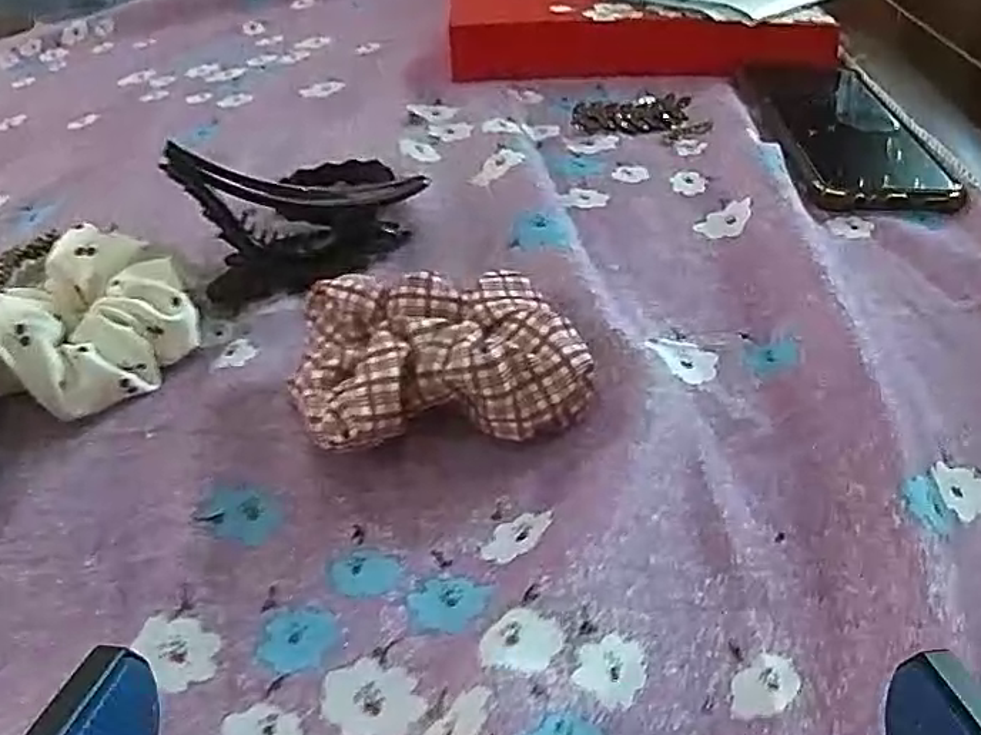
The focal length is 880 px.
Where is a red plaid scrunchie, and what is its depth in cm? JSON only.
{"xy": [448, 359], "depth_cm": 24.7}
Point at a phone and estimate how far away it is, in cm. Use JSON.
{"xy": [869, 153], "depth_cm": 39.3}
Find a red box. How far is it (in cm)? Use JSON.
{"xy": [612, 39], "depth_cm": 47.1}
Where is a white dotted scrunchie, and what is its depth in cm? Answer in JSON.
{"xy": [94, 324], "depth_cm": 27.9}
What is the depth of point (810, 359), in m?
0.280
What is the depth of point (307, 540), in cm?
23.7
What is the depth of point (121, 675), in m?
0.096
